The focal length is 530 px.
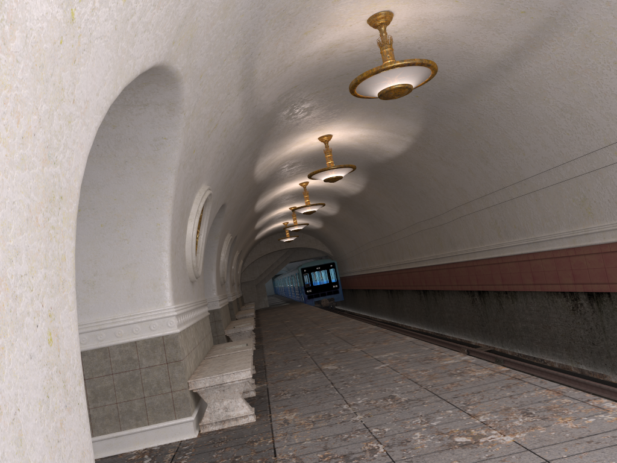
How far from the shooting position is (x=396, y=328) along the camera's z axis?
1698cm

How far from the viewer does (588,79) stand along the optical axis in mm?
6212

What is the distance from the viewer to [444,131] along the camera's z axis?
31.2ft

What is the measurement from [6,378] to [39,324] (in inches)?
12.6

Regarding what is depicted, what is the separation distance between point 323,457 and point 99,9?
3085 mm

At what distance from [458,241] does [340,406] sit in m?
8.06

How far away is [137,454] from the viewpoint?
4718 mm

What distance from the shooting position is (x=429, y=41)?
22.4 feet

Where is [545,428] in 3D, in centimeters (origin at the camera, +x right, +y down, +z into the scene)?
(156, 129, 351)

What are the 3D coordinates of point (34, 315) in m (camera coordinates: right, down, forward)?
(-0.98, 0.30, 1.90)

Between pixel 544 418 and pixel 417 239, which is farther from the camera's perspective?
pixel 417 239

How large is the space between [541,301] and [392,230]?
25.7 feet

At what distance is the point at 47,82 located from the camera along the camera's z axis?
6.57ft

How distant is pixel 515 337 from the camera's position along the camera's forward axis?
419 inches

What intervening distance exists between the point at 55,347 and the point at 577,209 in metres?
7.53

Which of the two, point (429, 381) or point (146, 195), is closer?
point (146, 195)

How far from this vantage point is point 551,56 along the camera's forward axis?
6288 millimetres

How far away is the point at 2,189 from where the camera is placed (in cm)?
172

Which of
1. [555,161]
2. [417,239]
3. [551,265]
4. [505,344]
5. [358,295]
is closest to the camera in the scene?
[555,161]

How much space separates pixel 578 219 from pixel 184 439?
619 centimetres

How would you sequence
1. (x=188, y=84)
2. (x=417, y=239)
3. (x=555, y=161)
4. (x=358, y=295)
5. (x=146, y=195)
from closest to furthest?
1. (x=188, y=84)
2. (x=146, y=195)
3. (x=555, y=161)
4. (x=417, y=239)
5. (x=358, y=295)

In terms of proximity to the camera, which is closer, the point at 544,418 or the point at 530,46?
the point at 544,418

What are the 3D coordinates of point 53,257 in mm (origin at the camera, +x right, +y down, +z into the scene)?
(-1021, 105, 2142)
